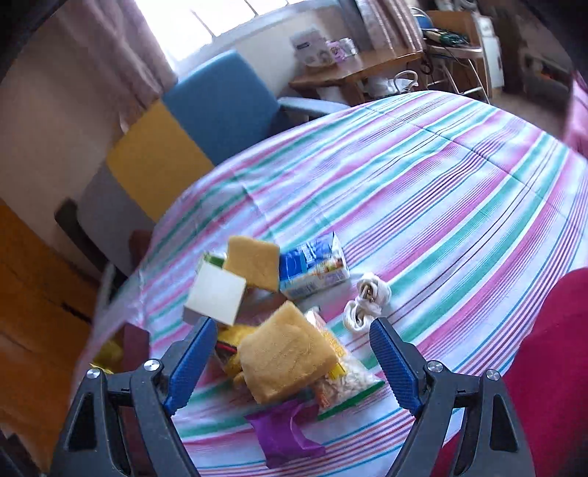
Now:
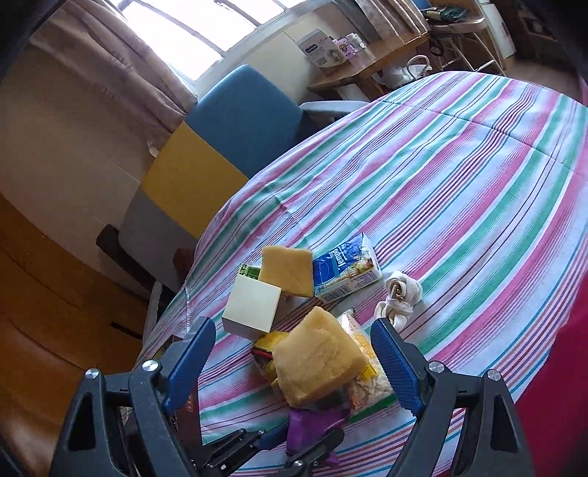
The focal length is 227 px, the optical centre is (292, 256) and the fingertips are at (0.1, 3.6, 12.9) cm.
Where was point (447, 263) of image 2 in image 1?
[416, 270]
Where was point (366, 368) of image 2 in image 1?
[335, 367]
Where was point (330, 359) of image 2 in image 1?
[301, 356]
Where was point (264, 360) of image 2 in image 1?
[227, 354]
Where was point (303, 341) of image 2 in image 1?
[272, 337]
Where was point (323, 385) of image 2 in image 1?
[294, 383]
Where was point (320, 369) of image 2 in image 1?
[291, 366]
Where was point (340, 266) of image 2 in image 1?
[308, 262]
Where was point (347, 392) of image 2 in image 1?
[313, 390]
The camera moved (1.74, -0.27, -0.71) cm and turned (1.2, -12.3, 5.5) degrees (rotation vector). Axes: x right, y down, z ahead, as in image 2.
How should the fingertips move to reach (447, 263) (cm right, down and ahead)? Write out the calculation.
Match in image 1: (416, 270)
Lens distortion: too large to triangulate
Estimated depth ≈ 17.5 cm
Right of the camera ≈ 14.5 cm
Down from the camera ≈ 0.6 cm
From the fingertips = (right, down, depth) − fingertips = (14.5, 0.6, 17.5) − (0.1, 3.6, 12.9) = (14.4, -3.0, 4.6) cm
Between the fingers? no
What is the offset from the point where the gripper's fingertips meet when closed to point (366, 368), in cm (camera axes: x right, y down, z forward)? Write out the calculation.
Match in image 1: (335, 367)
Lens distortion: too large to triangulate
Estimated depth ≈ 15.3 cm
Right of the camera ≈ 5.8 cm
Down from the camera ≈ 8.7 cm
From the fingertips = (right, down, depth) − fingertips = (5.8, 8.7, 15.3) − (0.1, 3.6, 12.9) = (5.7, 5.1, 2.4) cm
Between the fingers? no
